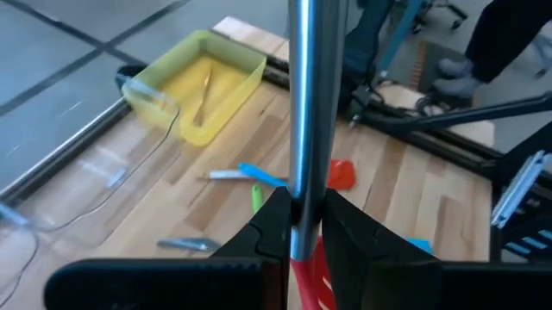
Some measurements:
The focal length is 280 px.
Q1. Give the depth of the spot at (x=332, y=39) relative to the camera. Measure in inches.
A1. It's roughly 2.6 in from the lens.

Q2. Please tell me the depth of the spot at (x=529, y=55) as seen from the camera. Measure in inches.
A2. 98.6 in, roughly.

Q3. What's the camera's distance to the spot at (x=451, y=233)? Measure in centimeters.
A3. It's 50.0 cm away.

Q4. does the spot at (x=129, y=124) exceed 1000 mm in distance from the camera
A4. Nope.

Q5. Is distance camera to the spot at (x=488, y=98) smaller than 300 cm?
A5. Yep.

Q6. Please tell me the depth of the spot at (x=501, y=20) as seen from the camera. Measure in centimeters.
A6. It's 171.9 cm away.

